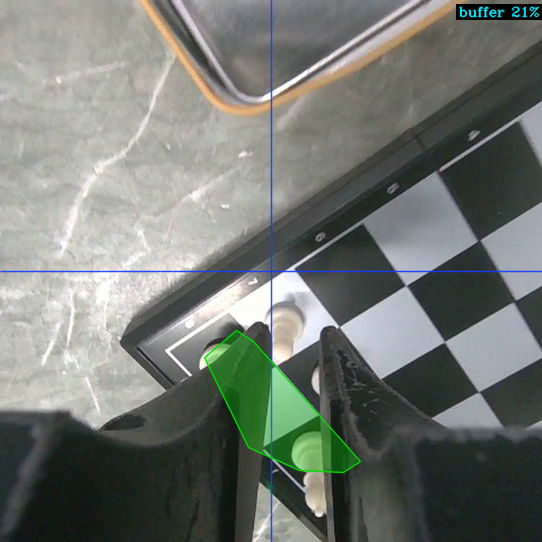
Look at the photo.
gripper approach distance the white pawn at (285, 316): 3 centimeters
